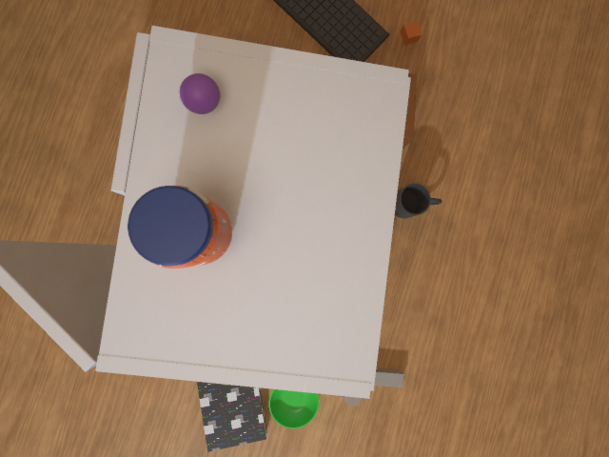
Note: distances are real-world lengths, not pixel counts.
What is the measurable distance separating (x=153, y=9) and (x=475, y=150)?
80.3 centimetres

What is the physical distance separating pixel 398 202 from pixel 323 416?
0.50 meters

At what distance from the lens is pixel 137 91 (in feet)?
1.51

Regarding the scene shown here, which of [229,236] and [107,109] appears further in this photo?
[107,109]

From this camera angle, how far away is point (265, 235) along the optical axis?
1.500 feet

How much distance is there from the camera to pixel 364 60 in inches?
38.67

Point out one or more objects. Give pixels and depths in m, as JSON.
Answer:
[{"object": "cube", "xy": [410, 32], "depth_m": 0.965}, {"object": "jar", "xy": [178, 228], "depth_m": 0.335}, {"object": "mug", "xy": [413, 201], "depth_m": 0.975}, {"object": "block", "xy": [389, 377], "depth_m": 0.920}]

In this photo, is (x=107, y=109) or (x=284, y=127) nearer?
(x=284, y=127)

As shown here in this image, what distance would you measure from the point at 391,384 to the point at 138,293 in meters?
0.65

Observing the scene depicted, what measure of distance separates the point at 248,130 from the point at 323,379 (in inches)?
10.85

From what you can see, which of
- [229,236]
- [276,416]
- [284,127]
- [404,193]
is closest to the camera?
[229,236]

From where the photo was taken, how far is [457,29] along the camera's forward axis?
100.7 centimetres

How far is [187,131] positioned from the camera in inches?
18.11

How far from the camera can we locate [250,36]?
3.229 feet

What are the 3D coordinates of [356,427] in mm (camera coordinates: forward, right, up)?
(945, 116, -443)

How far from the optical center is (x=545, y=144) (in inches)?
39.38

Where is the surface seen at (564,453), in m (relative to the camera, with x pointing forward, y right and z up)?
(0.961, 0.605, -0.523)

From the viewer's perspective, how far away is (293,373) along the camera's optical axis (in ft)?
1.48
